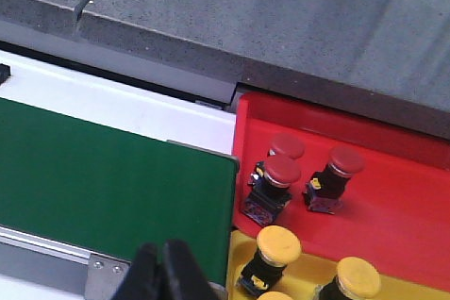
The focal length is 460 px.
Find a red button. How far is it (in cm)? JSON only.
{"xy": [287, 144], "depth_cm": 49.3}
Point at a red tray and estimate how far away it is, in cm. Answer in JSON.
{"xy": [400, 220], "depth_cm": 55.0}
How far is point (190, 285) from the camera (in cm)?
8.9
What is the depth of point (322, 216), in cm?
53.2
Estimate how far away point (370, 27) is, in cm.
71.4
